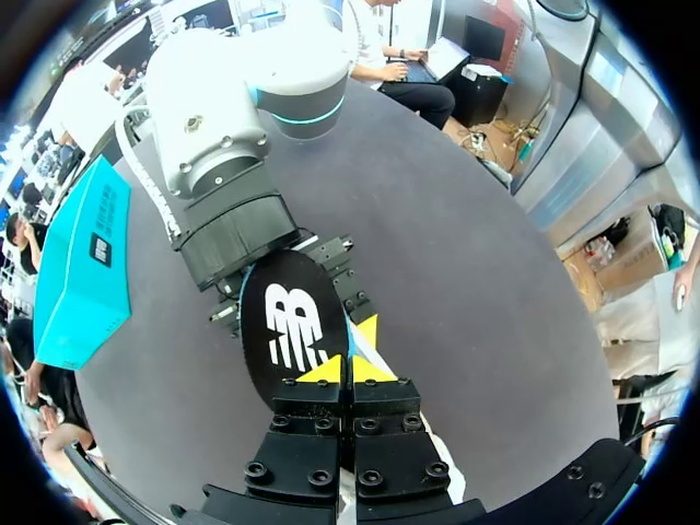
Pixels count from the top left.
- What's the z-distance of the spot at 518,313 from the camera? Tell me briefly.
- Its depth is about 9.5 inches.
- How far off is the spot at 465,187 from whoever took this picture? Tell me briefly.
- That's 12.4 inches.
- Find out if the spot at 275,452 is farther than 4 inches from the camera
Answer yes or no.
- no
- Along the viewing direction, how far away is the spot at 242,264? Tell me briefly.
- 3.9 inches or so.
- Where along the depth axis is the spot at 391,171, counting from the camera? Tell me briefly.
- I'd estimate 12.9 inches.
